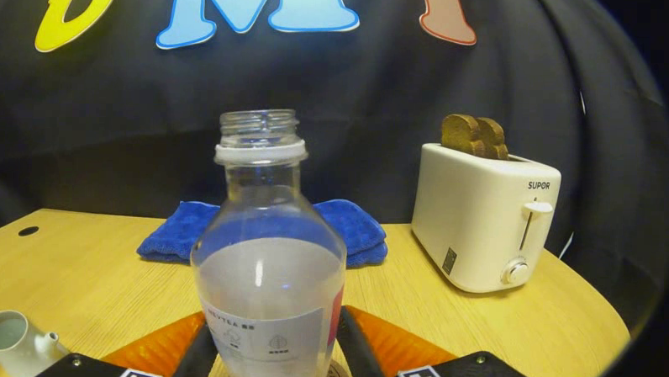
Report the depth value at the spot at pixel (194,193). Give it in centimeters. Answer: 43.1 cm
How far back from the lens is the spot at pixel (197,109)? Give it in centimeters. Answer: 38.2 cm
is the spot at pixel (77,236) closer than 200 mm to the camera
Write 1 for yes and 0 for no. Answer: 0
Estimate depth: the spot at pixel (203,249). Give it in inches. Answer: 3.2 in
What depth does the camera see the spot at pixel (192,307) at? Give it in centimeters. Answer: 21.1 cm
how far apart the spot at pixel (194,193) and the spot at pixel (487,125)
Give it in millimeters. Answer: 470 mm
